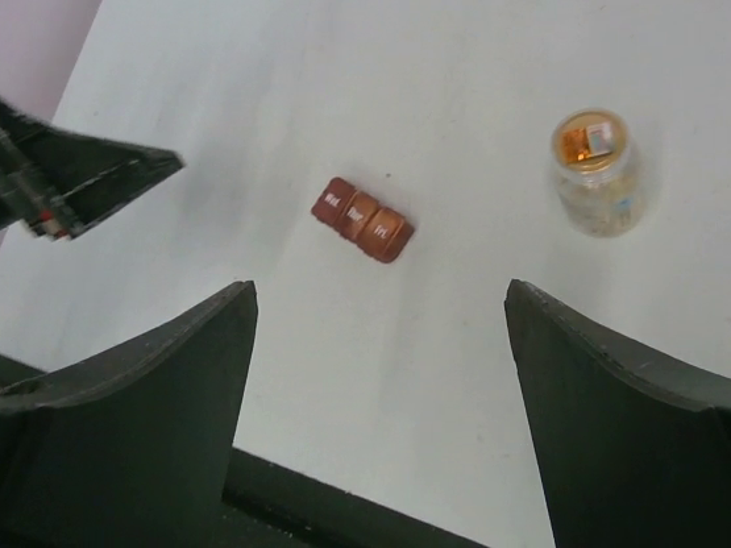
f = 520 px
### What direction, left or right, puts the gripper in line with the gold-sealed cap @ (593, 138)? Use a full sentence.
To reach the gold-sealed cap @ (593, 138), the hand has to go right.

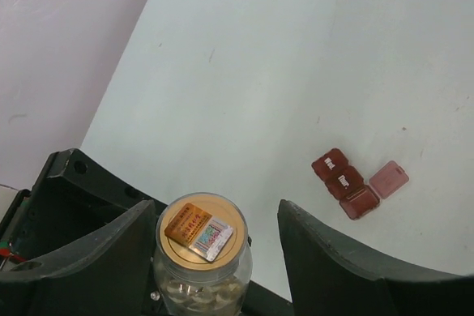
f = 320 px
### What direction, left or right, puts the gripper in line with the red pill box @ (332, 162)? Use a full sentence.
To reach the red pill box @ (332, 162), the hand has to go right.

